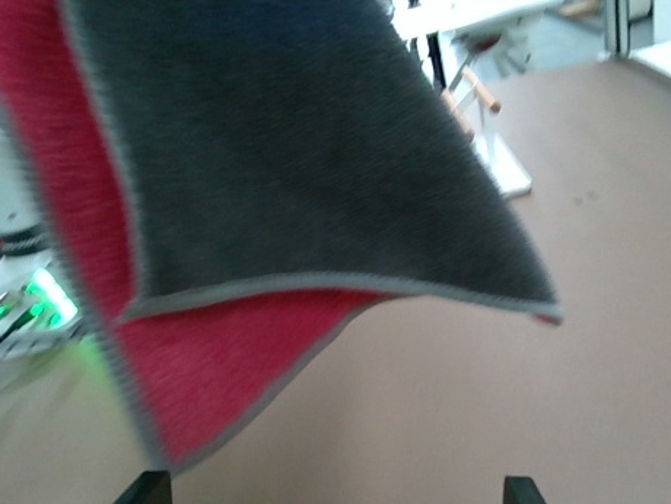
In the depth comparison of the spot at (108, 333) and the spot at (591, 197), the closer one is the spot at (108, 333).
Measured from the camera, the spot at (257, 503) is 43.7 cm away.
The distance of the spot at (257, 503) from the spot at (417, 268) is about 32.5 cm.
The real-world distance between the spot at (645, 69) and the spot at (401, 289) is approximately 114.3 cm.
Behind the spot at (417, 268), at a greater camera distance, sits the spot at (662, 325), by 28.2 cm.
